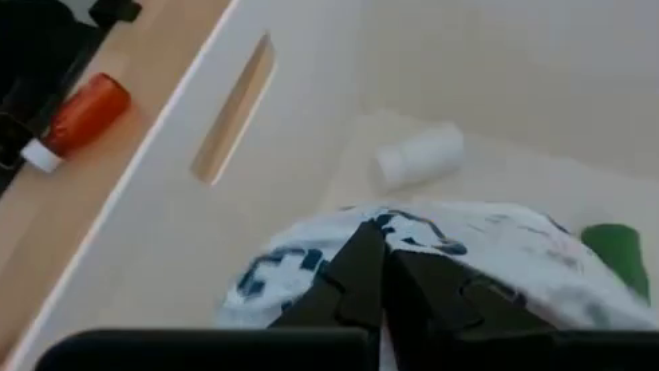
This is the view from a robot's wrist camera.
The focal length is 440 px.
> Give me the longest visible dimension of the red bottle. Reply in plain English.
around 4.1 inches
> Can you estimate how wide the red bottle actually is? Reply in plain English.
It's about 1.7 inches across.
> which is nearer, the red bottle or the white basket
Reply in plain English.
That would be the white basket.
